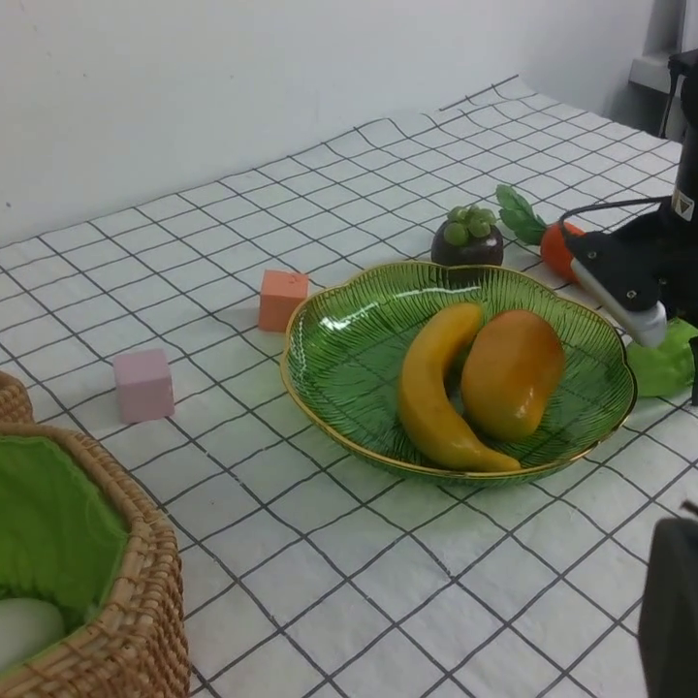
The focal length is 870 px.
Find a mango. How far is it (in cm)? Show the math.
Location: (515, 360)
Opposite edges: (468, 354), (553, 394)
Span in pixels = √((553 − 468)² + (394 − 354)²) = 94 px
Actual span ≈ 6.3 cm
Depth = focal length × actual span / span in pixels = 870 × 6.3 / 94 = 58.3 cm
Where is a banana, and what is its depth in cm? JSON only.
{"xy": [437, 429], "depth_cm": 56.4}
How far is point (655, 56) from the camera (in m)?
1.377
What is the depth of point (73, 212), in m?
0.816
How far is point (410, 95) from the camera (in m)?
1.052
